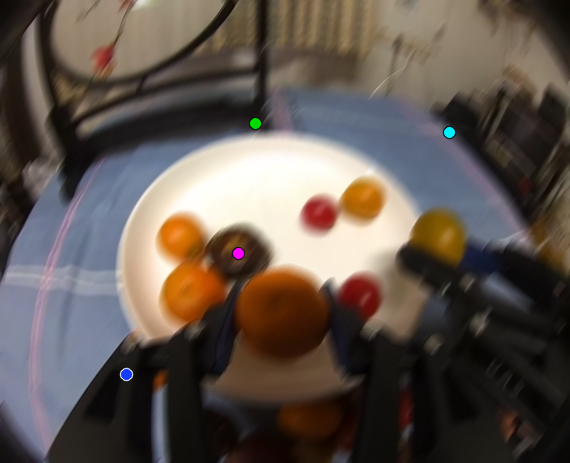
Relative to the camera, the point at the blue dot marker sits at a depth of 4.6 centimetres.
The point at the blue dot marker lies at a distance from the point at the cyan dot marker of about 62.4 centimetres.
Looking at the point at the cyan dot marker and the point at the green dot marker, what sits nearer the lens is the point at the green dot marker.
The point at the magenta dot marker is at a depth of 14.4 centimetres.
